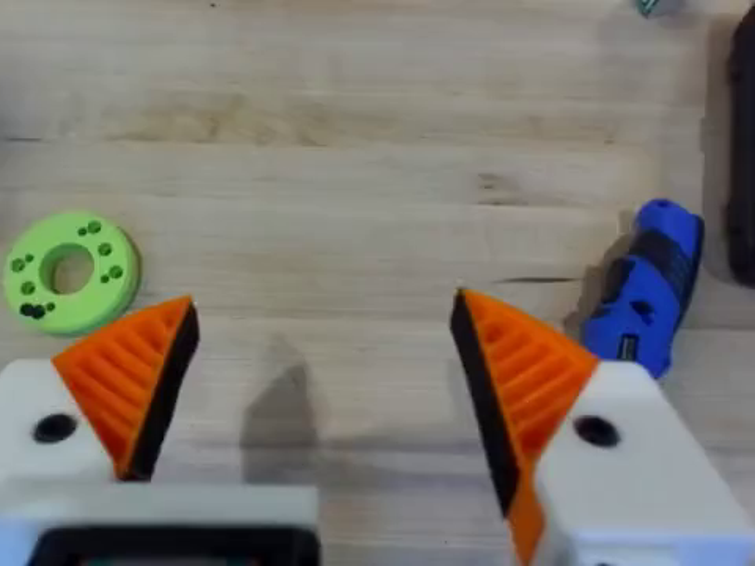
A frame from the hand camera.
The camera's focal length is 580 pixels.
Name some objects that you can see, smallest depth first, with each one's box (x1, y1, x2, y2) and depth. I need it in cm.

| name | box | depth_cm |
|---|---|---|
| blue cordless screwdriver | [582, 200, 705, 379] | 37.5 |
| green plastic ring | [3, 211, 142, 335] | 39.7 |

